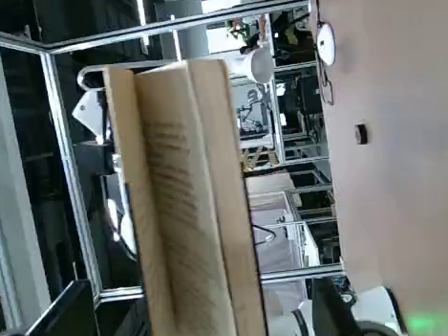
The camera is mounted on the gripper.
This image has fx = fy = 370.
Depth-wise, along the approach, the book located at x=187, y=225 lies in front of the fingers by 31 mm.
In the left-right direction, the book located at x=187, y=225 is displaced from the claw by 11 mm left.
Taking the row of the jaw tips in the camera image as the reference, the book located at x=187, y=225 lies above it.
